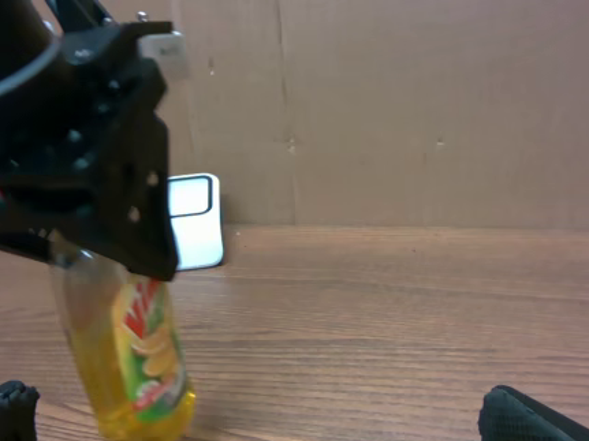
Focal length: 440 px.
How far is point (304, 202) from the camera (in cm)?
64.2
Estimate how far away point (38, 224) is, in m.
0.16
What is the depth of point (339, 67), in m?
0.55
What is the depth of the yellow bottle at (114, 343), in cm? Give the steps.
Physical span ≈ 5.1 cm
Opposite edges: (73, 354), (175, 329)
Span in the image = √((175 - 73)² + (354 - 329)²) = 105 px
Distance from the camera = focal length · physical span / span in the image = 440 · 5.1 / 105 = 21.4 cm
